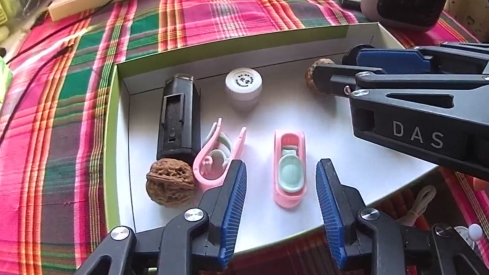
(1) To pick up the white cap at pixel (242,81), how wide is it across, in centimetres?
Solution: Side to side, the width of the white cap at pixel (242,81) is about 2.5 cm.
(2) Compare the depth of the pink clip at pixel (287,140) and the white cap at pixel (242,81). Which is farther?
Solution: Ranking the pink clip at pixel (287,140) and the white cap at pixel (242,81) by depth, the farther comes out as the white cap.
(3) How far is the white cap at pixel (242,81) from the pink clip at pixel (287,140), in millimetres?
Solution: The estimated distance from the pink clip at pixel (287,140) to the white cap at pixel (242,81) is 55 mm.
